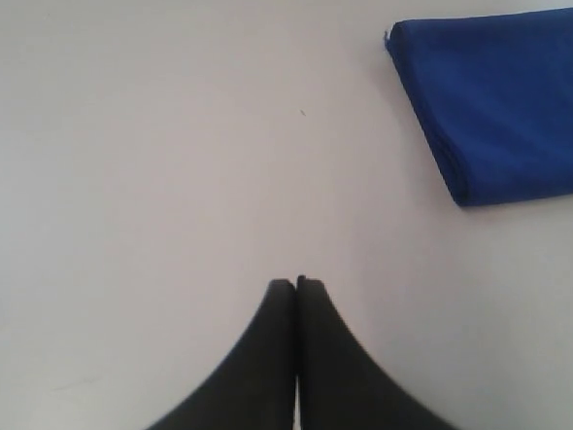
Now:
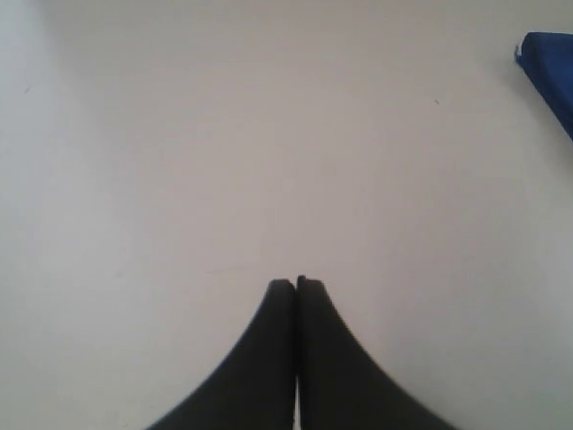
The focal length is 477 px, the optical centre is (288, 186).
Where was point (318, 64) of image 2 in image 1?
[171, 59]
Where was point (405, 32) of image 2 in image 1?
[270, 5]
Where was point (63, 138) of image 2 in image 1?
out of view
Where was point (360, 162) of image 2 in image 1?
[224, 210]
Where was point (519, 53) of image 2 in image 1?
[388, 38]
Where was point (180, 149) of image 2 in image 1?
[7, 210]
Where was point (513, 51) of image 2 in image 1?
[382, 35]
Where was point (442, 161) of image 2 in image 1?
[309, 199]
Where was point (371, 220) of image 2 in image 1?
[237, 292]
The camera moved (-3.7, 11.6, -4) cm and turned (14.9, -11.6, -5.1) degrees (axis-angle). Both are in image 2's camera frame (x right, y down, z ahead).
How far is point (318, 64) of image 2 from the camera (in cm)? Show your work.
Same point in image 1: (171, 59)
Lens distortion: small
Without the rotation = (171, 59) rotated by (-14.9, 11.6, 5.1) degrees = (278, 183)
Shift in y = 183 − 64 = 119 px
Pixels from centre = 183 − 186 = -3 px
Depth = (focal length × move down − pixels from centre × move ahead) / shift = (477 × 11.6 − (-3) × (-4)) / 119 = (5533.2 − 12) / 119 = 5521.2 / 119 = 46.4 cm
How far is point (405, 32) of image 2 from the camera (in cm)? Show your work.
Same point in image 1: (270, 5)
Lens distortion: small
Without the rotation = (270, 5) rotated by (-14.9, 11.6, 5.1) degrees = (376, 139)
Shift in y = 139 − 32 = 107 px
Pixels from centre = 139 − 186 = -47 px
Depth = (focal length × move down − pixels from centre × move ahead) / shift = (477 × 11.6 − (-47) × (-4)) / 107 = (5533.2 − 188) / 107 = 5345.2 / 107 = 50.0 cm
